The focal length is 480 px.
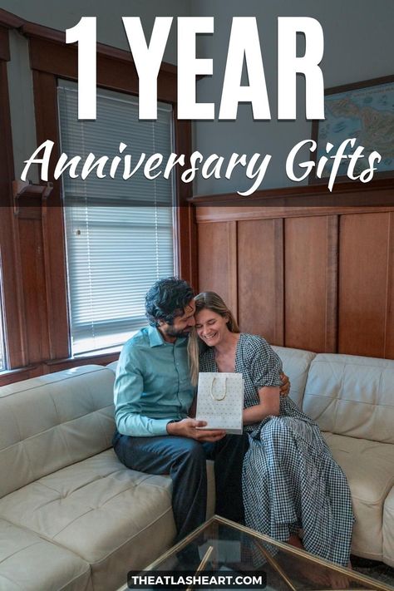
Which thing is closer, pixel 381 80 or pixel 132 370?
pixel 132 370

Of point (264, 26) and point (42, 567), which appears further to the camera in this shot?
point (264, 26)

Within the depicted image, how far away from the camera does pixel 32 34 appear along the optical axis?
7.92ft

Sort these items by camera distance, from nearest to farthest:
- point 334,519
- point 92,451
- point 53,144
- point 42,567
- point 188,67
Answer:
point 42,567 < point 334,519 < point 92,451 < point 53,144 < point 188,67

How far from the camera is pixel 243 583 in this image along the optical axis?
145 cm

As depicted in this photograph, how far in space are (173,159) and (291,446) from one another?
2.07m

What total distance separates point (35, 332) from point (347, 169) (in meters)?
1.88

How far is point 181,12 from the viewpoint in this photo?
3137 mm

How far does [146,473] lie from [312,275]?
146cm

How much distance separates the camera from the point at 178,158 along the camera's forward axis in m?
3.19

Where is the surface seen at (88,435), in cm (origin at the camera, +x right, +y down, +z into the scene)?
(-48, 62, 214)

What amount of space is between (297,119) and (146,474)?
212 cm

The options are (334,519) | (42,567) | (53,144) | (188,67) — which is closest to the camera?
(42,567)

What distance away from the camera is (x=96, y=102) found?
276 cm

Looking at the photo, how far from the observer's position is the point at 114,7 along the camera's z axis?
2785 millimetres

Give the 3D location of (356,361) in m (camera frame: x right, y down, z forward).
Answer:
(0.81, 0.34, 2.45)

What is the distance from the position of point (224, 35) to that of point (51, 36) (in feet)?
3.76

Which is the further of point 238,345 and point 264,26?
point 264,26

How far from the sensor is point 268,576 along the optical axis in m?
1.46

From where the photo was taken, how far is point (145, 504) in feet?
5.68

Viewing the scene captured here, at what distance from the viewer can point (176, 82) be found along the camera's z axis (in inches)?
122

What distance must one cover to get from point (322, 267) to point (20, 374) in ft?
5.66

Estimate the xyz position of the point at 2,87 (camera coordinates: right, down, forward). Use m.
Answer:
(-0.95, -1.02, 2.36)
